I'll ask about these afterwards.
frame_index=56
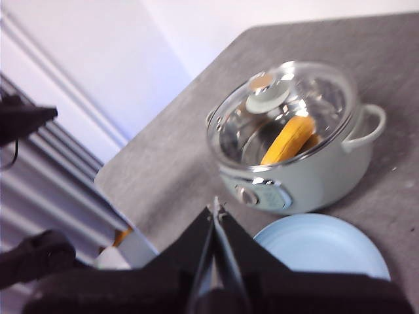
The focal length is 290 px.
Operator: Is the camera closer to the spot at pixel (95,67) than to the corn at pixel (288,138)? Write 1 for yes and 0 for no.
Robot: 0
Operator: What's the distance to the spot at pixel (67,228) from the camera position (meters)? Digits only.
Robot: 1.63
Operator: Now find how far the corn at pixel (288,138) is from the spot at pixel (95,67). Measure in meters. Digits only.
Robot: 1.25
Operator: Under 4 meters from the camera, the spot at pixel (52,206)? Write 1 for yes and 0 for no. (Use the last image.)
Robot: 1
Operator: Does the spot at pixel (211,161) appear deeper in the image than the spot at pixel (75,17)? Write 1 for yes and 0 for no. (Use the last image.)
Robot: 0
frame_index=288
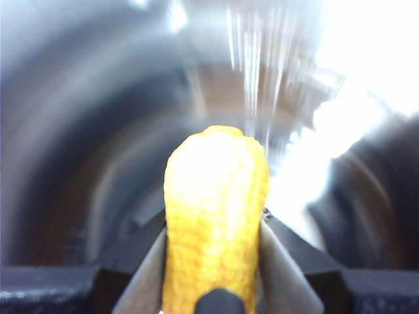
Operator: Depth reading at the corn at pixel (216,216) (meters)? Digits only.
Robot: 0.09
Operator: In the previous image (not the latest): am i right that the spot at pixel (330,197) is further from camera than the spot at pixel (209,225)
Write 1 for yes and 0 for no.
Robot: 1
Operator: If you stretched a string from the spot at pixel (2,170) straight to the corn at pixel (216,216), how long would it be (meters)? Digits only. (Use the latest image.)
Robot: 0.11
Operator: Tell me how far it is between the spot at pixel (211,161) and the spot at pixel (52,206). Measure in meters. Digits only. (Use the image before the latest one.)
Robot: 1.24
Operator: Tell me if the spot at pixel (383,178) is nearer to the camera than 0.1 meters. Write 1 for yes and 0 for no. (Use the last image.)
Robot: 0
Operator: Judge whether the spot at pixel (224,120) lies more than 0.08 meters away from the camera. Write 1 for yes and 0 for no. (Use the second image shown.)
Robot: 1
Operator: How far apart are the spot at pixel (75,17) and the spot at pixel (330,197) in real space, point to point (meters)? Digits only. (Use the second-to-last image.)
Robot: 1.37
